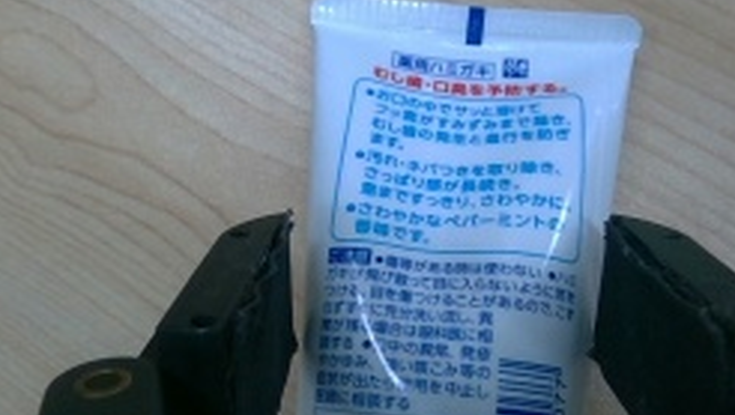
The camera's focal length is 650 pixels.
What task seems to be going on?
grasping a tube
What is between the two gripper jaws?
a toothpaste tube
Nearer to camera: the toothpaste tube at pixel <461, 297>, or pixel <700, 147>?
the toothpaste tube at pixel <461, 297>
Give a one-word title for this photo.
Toothpaste
